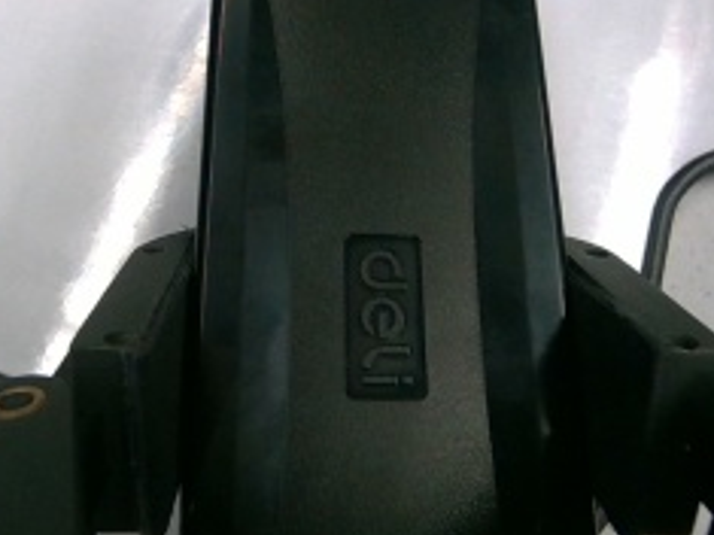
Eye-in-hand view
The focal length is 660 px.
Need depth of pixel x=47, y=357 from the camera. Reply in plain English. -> The estimated depth of pixel x=47, y=357 from the camera is 111 millimeters.
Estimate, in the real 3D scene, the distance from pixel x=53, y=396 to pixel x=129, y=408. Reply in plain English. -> From pixel x=53, y=396 to pixel x=129, y=408 it is 7 millimeters.
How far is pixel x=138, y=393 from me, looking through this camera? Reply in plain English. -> Looking through the camera, pixel x=138, y=393 is about 62 millimeters away.
